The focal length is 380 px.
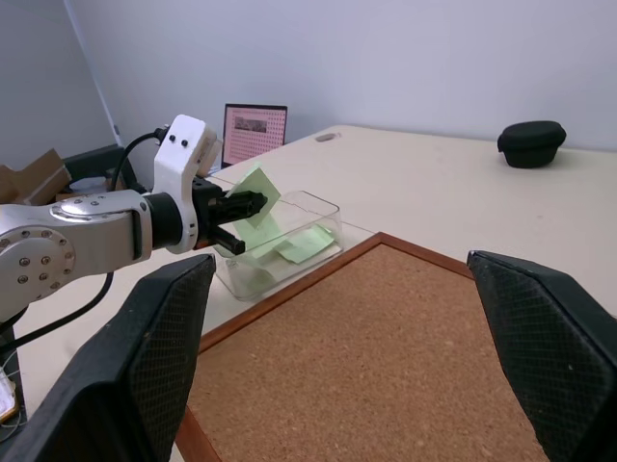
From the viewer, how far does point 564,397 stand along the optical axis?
0.06m

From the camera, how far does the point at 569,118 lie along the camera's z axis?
52.4cm

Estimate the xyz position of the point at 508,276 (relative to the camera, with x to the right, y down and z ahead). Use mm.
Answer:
(44, 10, 81)

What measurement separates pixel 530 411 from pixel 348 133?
783 mm

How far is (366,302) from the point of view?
12.86 inches

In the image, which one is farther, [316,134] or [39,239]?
[316,134]

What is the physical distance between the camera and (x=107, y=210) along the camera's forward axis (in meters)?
0.27

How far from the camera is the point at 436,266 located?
353 millimetres

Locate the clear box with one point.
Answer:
[322,207]

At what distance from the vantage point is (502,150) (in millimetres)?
510

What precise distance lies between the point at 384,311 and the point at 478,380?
0.09 m

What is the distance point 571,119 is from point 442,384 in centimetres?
47.6

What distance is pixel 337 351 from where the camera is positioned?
0.931ft

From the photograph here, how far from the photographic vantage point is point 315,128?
92.2 centimetres

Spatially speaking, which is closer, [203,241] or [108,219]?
[108,219]

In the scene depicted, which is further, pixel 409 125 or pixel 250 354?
pixel 409 125

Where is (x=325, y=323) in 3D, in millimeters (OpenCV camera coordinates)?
(17, 77, 312)

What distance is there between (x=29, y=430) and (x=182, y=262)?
0.04 meters
